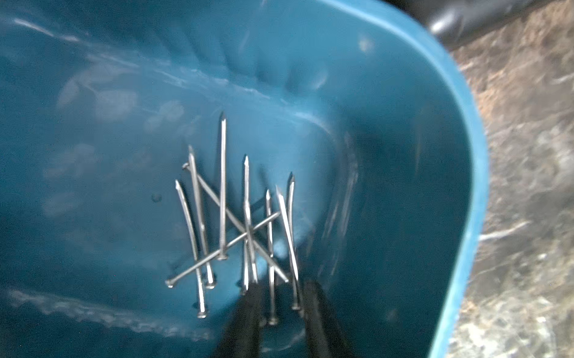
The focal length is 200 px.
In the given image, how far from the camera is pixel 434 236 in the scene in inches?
2.75

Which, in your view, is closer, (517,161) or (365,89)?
(365,89)

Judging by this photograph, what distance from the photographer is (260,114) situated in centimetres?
11.5

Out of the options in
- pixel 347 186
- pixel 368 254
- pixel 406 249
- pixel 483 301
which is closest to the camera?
pixel 406 249

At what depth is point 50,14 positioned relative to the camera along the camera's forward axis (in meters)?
0.090

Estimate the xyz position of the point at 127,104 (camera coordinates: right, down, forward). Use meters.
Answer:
(-0.085, -0.037, 0.106)

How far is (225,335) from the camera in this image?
6.5cm

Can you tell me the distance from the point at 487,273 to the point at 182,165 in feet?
0.690

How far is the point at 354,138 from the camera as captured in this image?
114 mm

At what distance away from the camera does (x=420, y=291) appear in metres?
0.071

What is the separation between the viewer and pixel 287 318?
0.411 feet

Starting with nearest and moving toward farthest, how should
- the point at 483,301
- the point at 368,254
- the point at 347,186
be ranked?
1. the point at 368,254
2. the point at 347,186
3. the point at 483,301

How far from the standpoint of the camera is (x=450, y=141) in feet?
0.212

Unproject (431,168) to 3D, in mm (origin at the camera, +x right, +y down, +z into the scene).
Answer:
(50, -3, 73)

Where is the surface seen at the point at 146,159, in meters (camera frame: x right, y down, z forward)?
(-0.077, -0.010, 0.110)

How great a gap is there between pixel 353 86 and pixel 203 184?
0.090 metres

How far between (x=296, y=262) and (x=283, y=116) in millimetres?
82

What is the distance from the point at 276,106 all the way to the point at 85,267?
0.134 m

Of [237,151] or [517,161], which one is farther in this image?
[517,161]

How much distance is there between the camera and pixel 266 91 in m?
0.112

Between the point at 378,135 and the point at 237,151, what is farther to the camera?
the point at 237,151

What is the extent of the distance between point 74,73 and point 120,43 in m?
0.029

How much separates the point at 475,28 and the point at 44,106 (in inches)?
7.55
